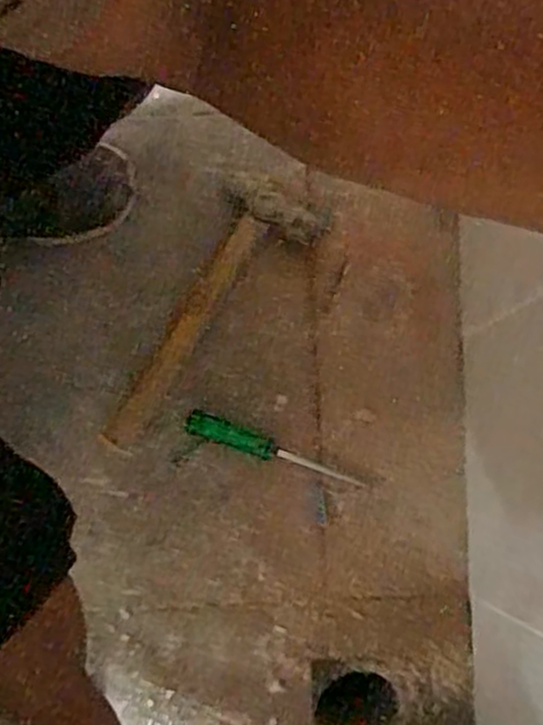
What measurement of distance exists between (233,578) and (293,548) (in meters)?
0.065

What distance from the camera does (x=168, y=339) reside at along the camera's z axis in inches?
30.81

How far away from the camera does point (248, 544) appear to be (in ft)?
2.508

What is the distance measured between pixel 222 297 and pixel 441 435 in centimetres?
26.2

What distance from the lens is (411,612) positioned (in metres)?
0.765

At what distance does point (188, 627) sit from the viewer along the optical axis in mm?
747

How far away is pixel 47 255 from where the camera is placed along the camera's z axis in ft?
2.525

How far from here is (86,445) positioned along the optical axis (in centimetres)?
74.6

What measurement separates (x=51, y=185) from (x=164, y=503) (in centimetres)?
33.8

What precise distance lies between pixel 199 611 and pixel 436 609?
0.227 meters

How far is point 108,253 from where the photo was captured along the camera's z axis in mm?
781

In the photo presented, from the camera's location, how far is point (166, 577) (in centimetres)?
75.7

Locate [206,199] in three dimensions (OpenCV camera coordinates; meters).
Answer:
(-0.068, -0.171, 0.796)

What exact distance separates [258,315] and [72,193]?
22.7 centimetres

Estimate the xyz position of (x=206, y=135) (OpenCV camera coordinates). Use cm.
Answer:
(-6.9, -24.0, 79.8)

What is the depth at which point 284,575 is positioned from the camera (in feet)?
2.498

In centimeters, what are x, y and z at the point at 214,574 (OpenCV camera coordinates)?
(-5.5, 20.4, 76.0)

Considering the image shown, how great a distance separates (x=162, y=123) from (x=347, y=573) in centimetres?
49.4
